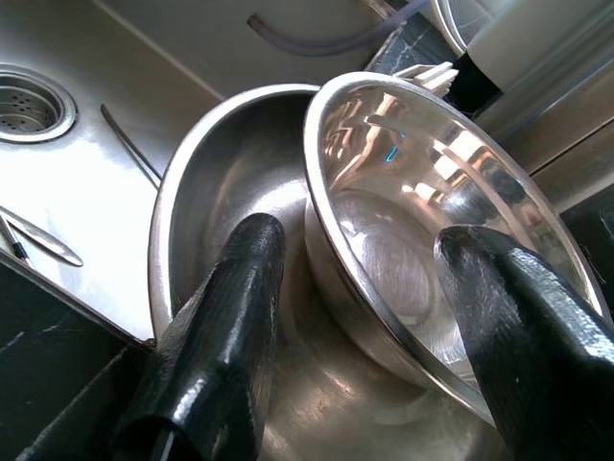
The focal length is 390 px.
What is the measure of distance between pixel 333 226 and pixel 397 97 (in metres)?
0.086

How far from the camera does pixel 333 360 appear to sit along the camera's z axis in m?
0.129

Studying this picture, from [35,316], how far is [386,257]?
0.123 metres

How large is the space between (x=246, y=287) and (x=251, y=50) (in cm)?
49.3

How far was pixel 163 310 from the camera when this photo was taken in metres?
0.082

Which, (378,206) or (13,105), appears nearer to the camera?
(378,206)

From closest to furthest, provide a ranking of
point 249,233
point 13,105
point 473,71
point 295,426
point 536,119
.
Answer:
point 249,233 < point 295,426 < point 536,119 < point 473,71 < point 13,105

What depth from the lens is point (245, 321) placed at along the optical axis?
0.061 meters

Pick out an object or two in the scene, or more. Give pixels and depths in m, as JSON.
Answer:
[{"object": "steel bowl", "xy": [422, 183], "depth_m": 0.176}, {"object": "wider pan", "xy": [222, 183], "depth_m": 0.132}]

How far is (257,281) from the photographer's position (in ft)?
0.228

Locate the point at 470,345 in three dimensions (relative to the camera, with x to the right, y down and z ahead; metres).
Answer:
(0.036, 0.027, 0.084)

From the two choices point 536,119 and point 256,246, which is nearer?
point 256,246

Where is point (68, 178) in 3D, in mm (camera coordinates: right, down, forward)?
(-242, -47, 391)

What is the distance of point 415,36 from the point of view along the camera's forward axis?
40.2cm

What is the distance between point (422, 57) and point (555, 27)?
11.0cm

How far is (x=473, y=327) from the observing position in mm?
82

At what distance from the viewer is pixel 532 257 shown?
0.074m

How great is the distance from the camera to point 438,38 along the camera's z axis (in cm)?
42.2
